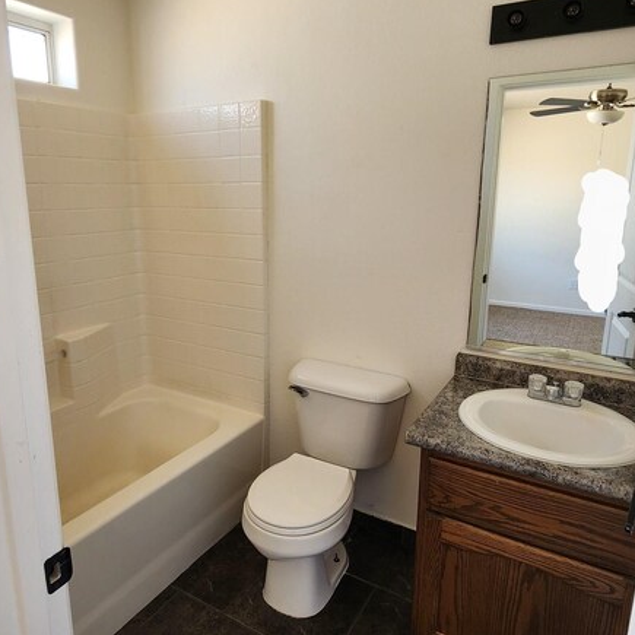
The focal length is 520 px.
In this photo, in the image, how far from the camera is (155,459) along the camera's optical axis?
255 cm

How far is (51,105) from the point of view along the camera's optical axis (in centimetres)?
207

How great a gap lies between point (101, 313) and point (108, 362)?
9.6 inches

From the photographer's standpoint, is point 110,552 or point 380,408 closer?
point 110,552

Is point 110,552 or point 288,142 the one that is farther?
point 288,142

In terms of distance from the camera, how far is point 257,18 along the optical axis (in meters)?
2.08

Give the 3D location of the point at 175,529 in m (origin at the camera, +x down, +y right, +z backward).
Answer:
(0.82, -0.55, -1.98)

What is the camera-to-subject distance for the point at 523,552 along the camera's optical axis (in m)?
1.42

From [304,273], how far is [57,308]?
3.60 ft

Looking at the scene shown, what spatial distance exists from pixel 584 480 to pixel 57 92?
2.37 meters

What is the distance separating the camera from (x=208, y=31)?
2.21 m

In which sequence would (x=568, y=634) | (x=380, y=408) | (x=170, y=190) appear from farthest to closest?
(x=170, y=190) → (x=380, y=408) → (x=568, y=634)

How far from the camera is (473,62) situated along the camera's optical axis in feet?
5.80

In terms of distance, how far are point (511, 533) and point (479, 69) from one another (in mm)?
1457

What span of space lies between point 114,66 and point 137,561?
2.16m

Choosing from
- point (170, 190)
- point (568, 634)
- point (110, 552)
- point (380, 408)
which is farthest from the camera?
point (170, 190)

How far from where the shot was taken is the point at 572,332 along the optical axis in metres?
1.81

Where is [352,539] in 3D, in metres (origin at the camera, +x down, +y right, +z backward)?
(0.97, 0.15, -2.28)

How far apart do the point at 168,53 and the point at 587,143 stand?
1798 millimetres

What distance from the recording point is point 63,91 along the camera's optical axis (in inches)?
84.7

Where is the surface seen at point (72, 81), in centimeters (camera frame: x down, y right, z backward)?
(-105, -109, -221)

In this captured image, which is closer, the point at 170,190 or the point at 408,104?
the point at 408,104

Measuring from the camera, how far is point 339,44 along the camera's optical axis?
6.40 feet
